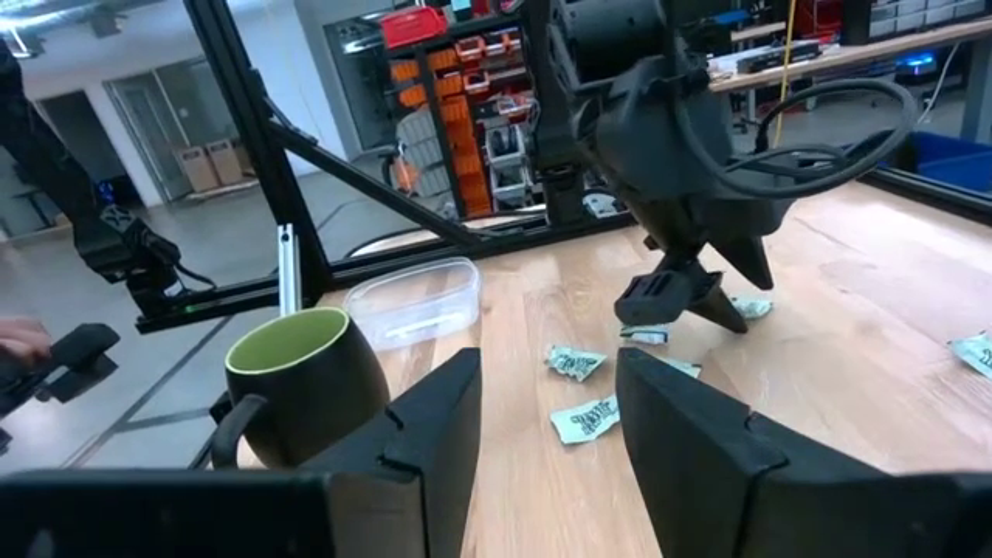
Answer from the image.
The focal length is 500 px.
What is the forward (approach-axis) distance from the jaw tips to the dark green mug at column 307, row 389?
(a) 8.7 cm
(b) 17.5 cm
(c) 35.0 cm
(b)
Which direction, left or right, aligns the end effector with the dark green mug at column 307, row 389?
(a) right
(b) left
(b)
